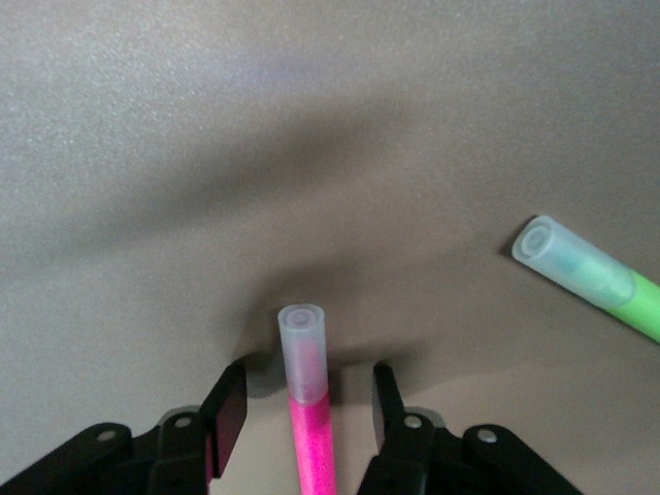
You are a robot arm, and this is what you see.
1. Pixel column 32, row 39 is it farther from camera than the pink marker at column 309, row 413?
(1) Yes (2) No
(2)
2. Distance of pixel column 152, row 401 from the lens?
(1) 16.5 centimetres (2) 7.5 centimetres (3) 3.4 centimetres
(1)
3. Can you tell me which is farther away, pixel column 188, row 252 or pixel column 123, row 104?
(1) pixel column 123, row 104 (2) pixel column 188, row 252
(2)
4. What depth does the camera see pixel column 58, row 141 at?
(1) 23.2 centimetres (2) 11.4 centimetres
(2)
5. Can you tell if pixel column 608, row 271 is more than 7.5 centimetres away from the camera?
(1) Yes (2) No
(1)
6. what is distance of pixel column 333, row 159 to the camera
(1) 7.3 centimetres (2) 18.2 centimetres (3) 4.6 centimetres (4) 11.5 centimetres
(4)
